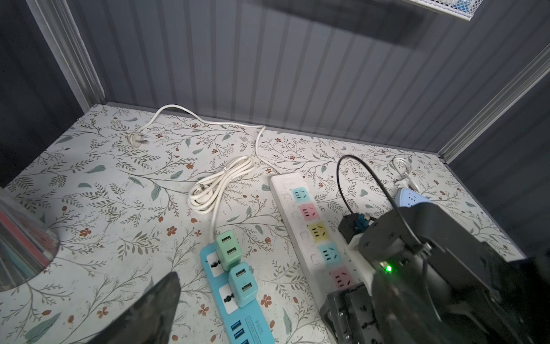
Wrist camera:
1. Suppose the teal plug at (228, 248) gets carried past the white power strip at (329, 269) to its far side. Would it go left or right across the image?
right
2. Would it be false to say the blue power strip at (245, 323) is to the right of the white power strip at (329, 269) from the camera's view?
yes
